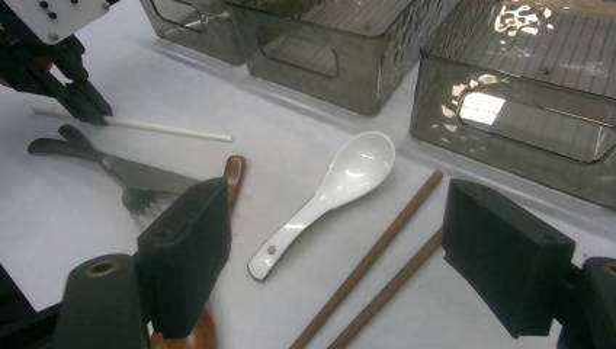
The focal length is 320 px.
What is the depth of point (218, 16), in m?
0.304
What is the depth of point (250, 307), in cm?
19.5
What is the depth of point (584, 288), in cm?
6.2
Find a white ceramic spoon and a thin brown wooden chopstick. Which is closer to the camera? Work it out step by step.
White ceramic spoon: pixel (362, 163), depth ~ 24.8 cm
Thin brown wooden chopstick: pixel (417, 199), depth ~ 22.3 cm
Compare the depths: 22.3 < 24.8
Closer: thin brown wooden chopstick
